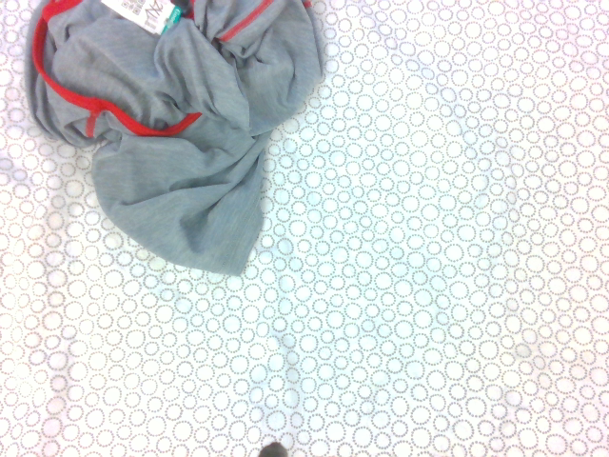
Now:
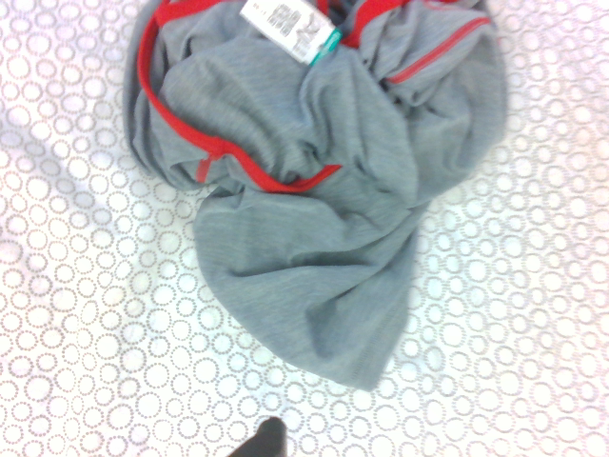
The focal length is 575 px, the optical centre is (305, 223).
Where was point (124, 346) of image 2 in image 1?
[48, 268]
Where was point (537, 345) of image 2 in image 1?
[359, 226]
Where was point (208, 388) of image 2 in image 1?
[117, 291]
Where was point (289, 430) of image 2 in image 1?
[182, 313]
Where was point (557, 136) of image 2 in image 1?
[363, 72]
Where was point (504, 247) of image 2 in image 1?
[331, 159]
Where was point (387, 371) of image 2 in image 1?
[251, 260]
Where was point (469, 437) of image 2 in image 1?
[314, 297]
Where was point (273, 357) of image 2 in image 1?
[166, 264]
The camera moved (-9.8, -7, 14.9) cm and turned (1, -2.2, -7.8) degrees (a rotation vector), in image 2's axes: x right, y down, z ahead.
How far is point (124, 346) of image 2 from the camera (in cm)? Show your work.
Match in image 1: (48, 268)
Lens distortion: small
Corrected for the turn = (48, 268) rotated by (-1, 2.2, 7.8) degrees = (69, 244)
Shift in y = 244 - 346 = -102 px
Pixels from centre = 244 - 223 = 21 px
Depth = (focal length * move down - pixels from centre * move ahead) / shift = (575 * (-7) - 21 * 14.9) / (-102) = (-4025 - 312.9) / (-102) = -4337.9 / (-102) = 42.5 cm
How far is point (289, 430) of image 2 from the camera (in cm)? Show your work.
Match in image 1: (182, 313)
Lens distortion: small
Corrected for the turn = (182, 313) rotated by (-1, 2.2, 7.8) degrees = (193, 307)
Shift in y = 307 - 430 = -123 px
Pixels from centre = 307 - 223 = 84 px
Depth = (focal length * move down - pixels from centre * move ahead) / shift = (575 * (-7) - 84 * 14.9) / (-123) = (-4025 - 1251.6) / (-123) = -5276.6 / (-123) = 42.9 cm
